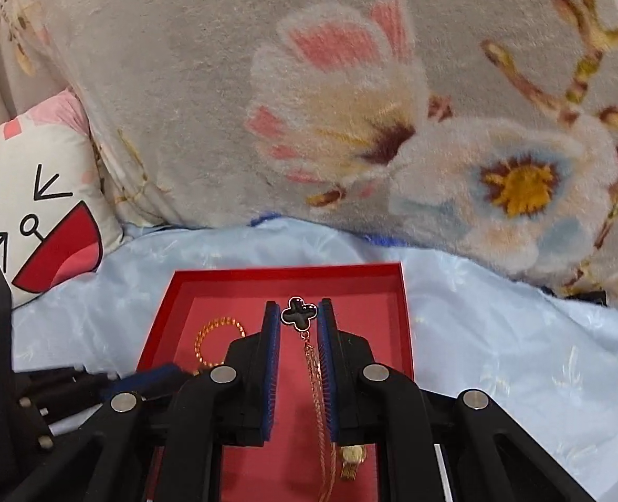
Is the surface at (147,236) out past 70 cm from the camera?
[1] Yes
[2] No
2
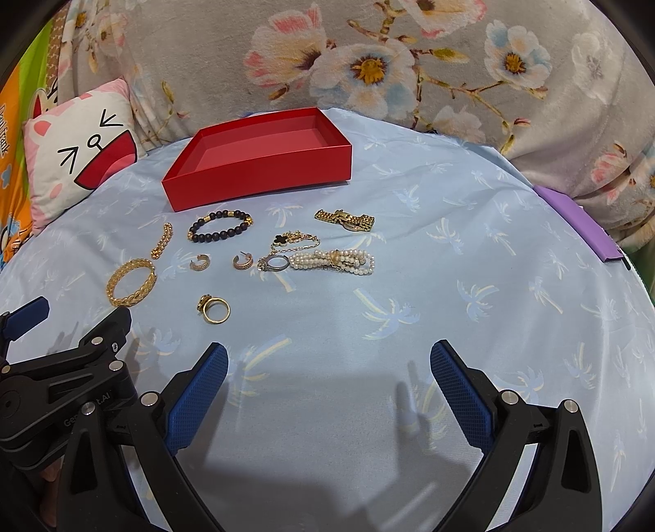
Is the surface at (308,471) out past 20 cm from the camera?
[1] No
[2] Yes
1
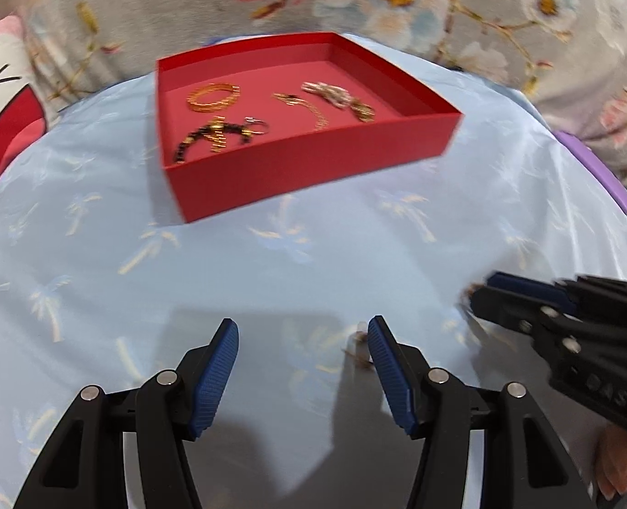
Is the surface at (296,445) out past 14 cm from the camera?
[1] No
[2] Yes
1
